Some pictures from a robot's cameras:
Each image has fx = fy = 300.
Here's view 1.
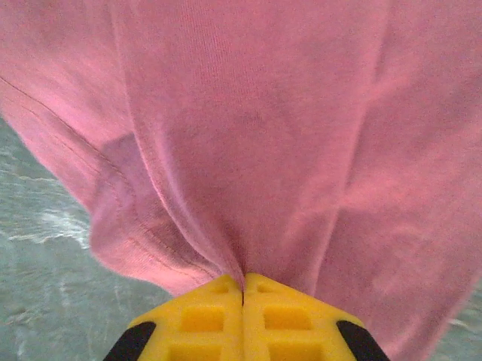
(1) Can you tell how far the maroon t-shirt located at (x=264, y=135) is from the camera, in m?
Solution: 0.102 metres
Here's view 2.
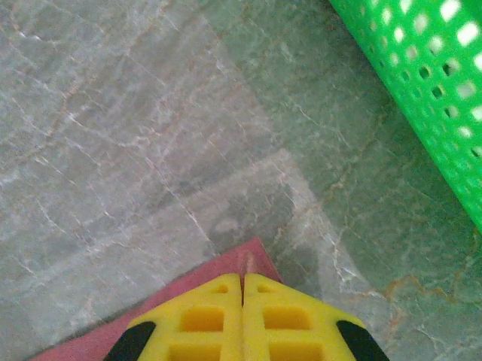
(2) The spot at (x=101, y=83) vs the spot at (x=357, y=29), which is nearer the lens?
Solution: The spot at (x=357, y=29)
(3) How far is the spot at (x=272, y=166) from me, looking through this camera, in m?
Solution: 0.136 metres
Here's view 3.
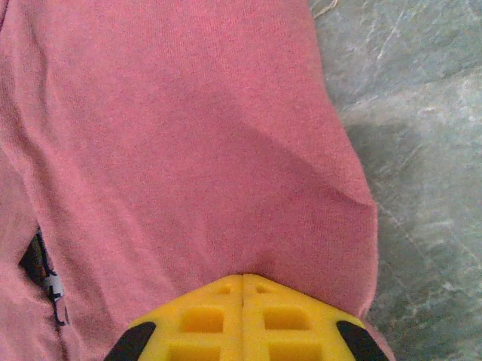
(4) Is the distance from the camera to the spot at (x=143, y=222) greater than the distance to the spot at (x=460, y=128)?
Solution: Yes
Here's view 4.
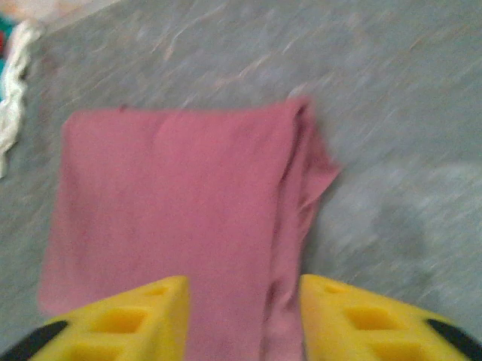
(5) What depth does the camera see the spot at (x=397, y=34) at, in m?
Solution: 0.189 metres
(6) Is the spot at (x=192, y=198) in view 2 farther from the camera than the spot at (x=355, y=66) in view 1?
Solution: Yes
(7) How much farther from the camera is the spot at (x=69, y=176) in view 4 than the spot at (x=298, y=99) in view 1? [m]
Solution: 0.196 metres
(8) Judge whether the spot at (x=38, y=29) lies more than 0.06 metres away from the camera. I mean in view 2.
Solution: Yes
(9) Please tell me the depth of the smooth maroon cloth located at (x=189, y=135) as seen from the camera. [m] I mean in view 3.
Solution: 0.099 metres
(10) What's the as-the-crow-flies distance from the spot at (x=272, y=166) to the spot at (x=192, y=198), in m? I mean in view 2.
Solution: 0.040 metres
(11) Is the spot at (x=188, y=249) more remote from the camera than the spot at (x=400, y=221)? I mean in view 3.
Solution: Yes
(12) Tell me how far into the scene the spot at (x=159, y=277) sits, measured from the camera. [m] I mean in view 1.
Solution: 0.106 metres
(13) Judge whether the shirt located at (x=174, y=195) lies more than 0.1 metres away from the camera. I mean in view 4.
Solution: Yes
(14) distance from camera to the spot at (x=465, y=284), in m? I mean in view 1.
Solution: 0.108 metres
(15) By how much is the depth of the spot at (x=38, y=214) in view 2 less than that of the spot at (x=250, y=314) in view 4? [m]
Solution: 0.058 metres
